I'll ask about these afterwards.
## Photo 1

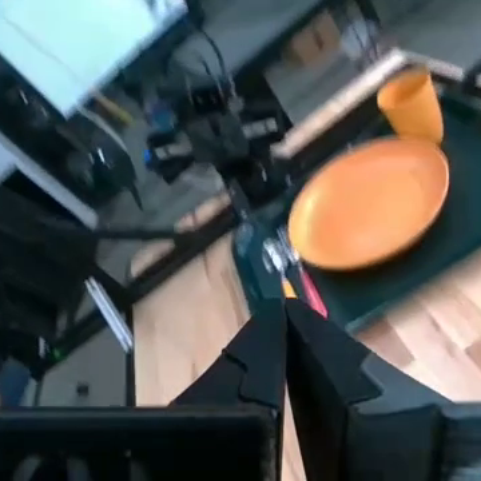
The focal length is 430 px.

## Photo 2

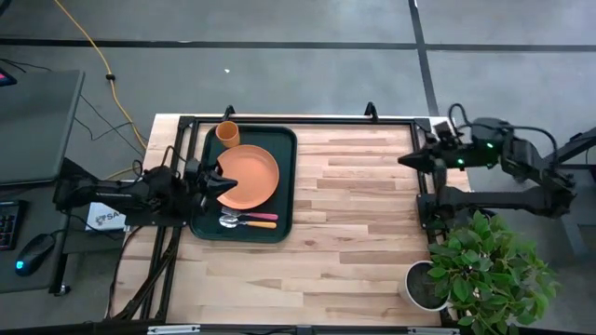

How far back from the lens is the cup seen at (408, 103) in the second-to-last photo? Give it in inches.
23.9
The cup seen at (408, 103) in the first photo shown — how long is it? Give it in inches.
4.1
